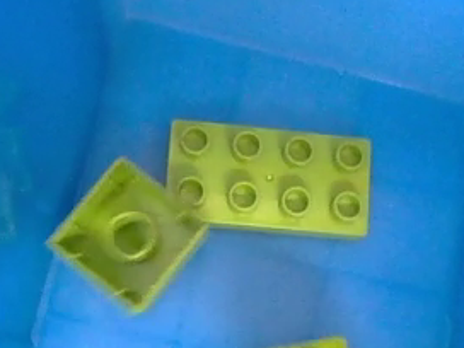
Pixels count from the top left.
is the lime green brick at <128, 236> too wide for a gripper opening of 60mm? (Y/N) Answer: N.
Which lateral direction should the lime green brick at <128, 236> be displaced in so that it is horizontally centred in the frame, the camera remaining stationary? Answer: Right.
